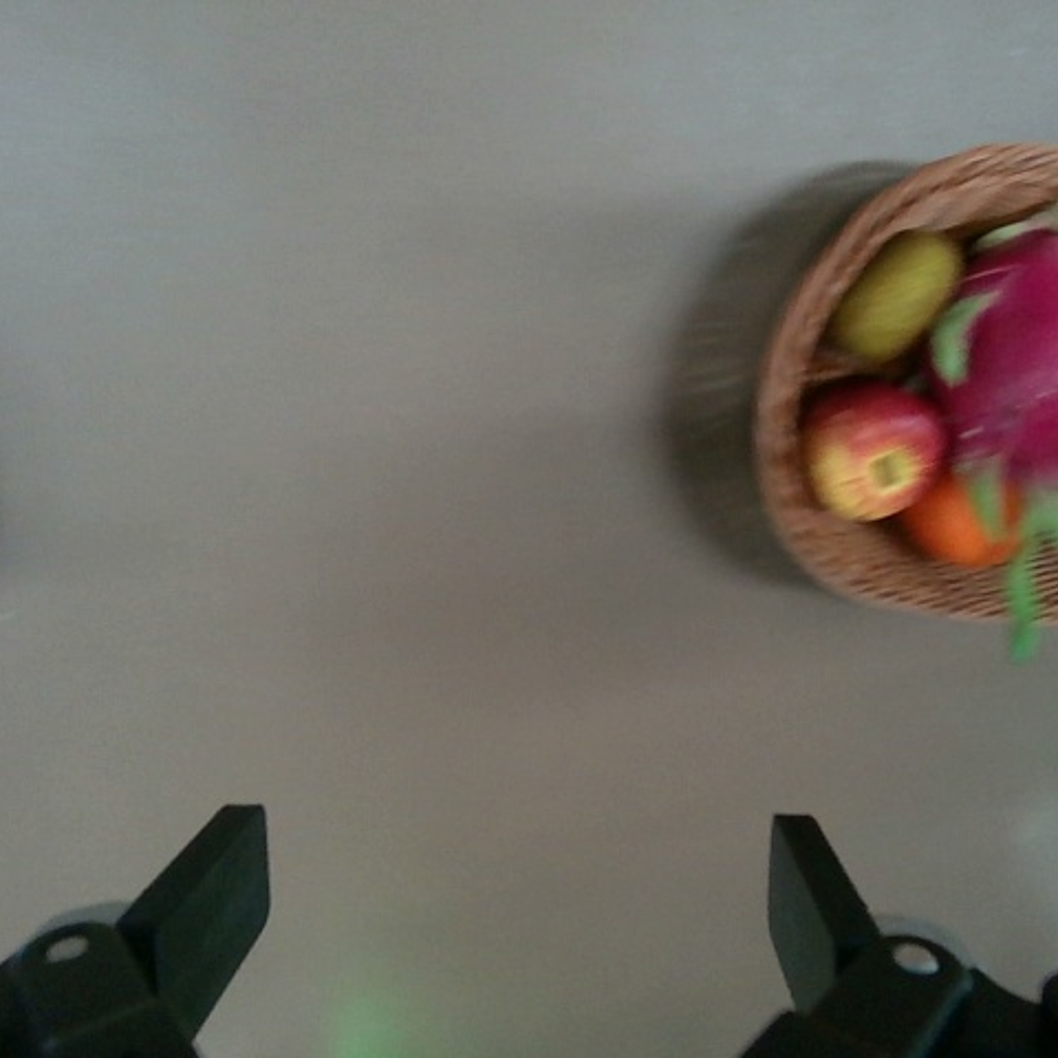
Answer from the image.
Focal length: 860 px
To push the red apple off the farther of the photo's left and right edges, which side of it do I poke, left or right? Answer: right
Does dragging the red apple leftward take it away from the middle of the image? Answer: no
